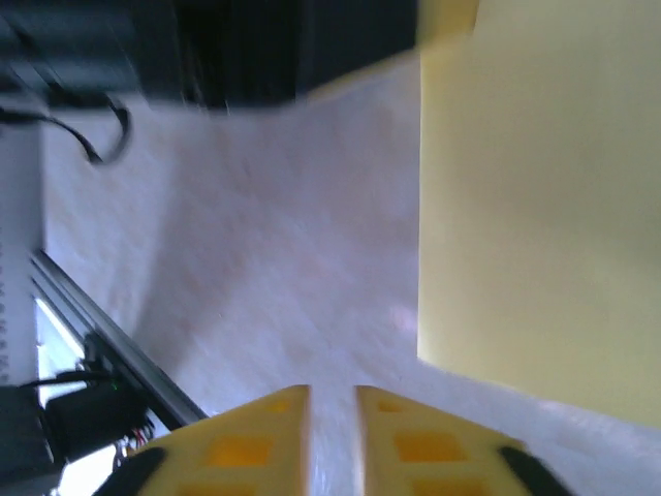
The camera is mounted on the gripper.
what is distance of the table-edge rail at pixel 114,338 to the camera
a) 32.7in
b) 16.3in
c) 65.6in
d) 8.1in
b
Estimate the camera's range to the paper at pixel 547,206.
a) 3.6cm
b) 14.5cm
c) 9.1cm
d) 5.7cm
b
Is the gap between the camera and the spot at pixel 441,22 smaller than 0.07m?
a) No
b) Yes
a
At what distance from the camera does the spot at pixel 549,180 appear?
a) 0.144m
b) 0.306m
a
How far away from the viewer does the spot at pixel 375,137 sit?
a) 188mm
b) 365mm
a
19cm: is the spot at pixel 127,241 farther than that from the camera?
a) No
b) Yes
b
